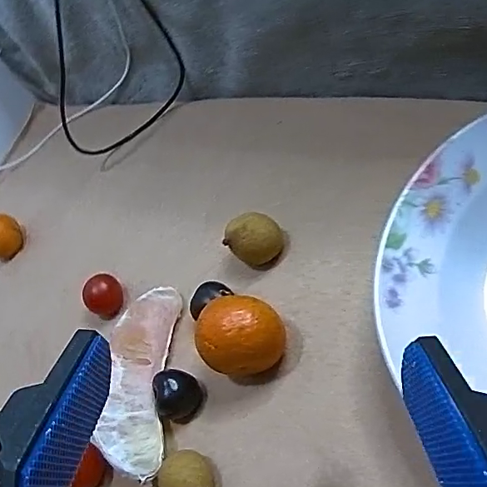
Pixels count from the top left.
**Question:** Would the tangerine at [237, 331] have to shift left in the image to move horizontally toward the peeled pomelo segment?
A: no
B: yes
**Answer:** B: yes

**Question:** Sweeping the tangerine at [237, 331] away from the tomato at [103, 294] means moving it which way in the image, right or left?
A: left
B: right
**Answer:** B: right

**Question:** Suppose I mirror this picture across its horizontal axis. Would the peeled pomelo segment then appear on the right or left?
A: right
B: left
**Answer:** B: left

